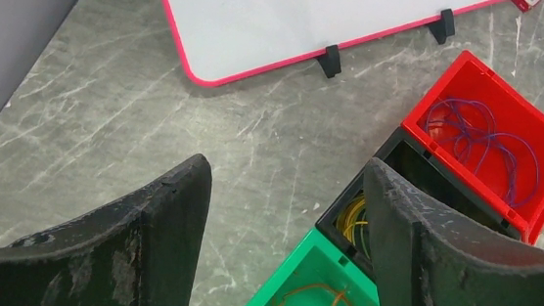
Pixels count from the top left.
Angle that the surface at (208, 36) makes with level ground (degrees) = 41
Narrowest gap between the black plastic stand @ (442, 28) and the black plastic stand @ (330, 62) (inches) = 5
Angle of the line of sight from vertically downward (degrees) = 18
